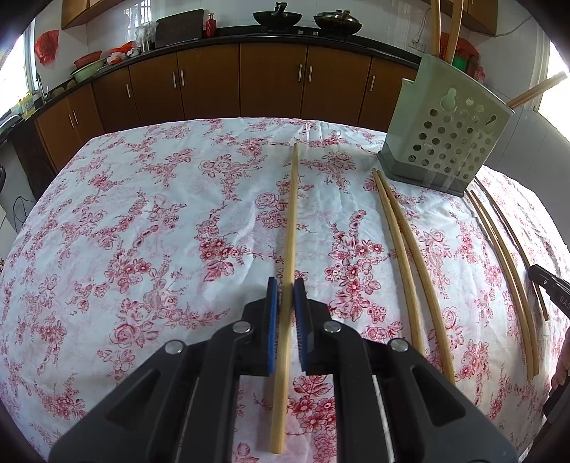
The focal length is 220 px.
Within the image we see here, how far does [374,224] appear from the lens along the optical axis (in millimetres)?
171

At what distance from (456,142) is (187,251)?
27.4cm

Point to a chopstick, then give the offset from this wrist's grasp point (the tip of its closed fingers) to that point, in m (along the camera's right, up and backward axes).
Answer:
(291, 220), offset (0.006, 0.044, -0.033)

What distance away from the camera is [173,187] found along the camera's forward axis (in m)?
0.18

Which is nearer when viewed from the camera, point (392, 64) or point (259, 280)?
point (259, 280)

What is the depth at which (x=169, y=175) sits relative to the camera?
0.638 ft

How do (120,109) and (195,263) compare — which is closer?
(195,263)

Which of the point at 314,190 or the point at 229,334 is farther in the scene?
the point at 314,190

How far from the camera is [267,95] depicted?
3.698 feet

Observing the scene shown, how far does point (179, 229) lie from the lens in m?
0.15

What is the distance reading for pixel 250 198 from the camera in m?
0.18

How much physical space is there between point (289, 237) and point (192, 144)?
178 millimetres

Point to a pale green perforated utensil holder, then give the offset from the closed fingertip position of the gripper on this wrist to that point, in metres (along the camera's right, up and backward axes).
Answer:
[445, 138], offset (0.167, 0.131, -0.034)

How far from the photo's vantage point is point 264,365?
62mm

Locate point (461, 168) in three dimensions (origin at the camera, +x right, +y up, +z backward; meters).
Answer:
(0.212, 0.075, -0.188)

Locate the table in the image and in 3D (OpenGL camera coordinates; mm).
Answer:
(124,231), at (-132, 1, -148)

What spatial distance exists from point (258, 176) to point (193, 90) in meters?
1.30

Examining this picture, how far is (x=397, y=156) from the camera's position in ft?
0.66

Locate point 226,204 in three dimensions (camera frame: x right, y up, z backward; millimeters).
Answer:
(-47, 22, -173)

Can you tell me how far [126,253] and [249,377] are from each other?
12.6 centimetres
